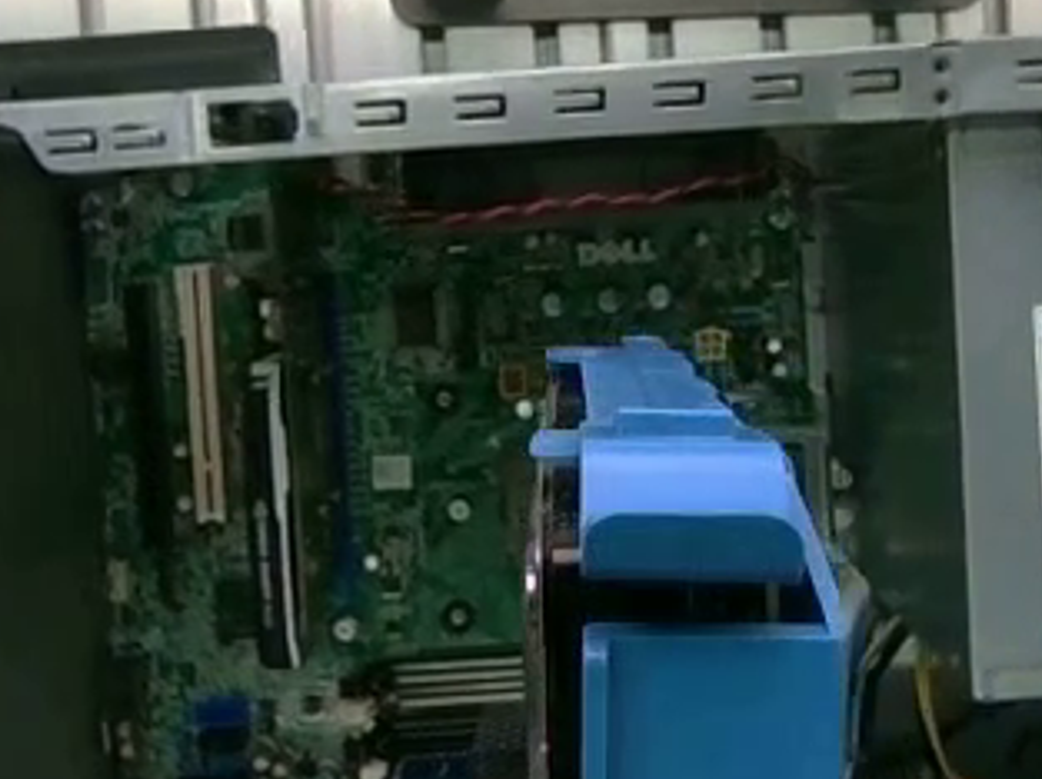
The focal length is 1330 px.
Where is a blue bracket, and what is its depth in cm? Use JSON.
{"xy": [710, 717], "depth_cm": 10.5}
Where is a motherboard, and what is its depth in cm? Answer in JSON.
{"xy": [317, 344], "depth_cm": 41.7}
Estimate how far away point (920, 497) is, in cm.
35.1
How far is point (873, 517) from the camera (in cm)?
40.4
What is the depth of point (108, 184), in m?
0.448
